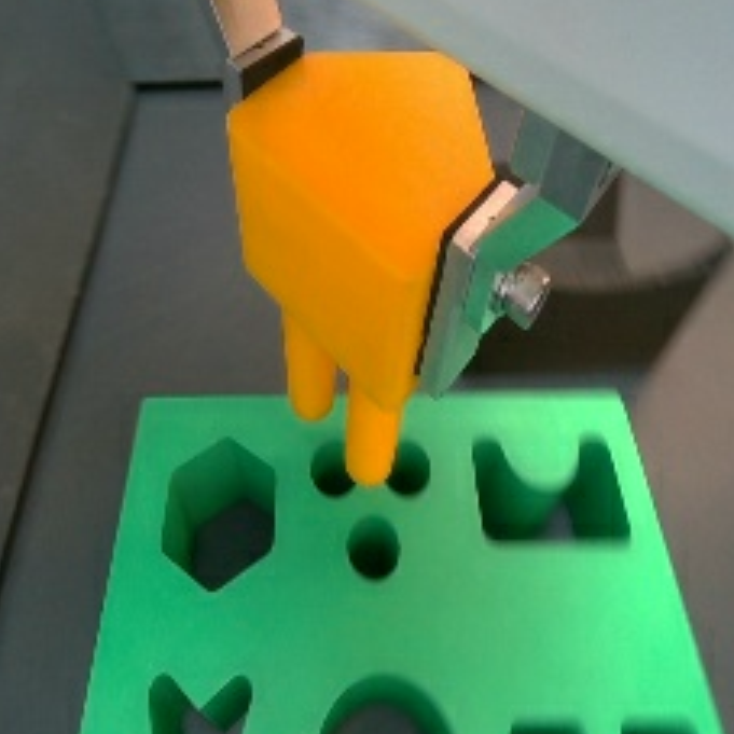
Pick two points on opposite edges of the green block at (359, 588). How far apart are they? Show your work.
True size ≈ 23.1 cm
Endpoints: (108, 588), (677, 588)
Apparent size = 677 - 108 = 569 px
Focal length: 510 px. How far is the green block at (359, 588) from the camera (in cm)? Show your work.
Depth = focal length × true size / apparent size = 510 × 23.1 / 569 = 20.7 cm
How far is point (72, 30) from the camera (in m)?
0.371
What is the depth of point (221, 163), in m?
0.401
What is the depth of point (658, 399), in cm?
29.8
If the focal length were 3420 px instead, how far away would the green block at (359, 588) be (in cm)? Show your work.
Depth = focal length × true size / apparent size = 3420 × 23.1 / 569 = 138.8 cm
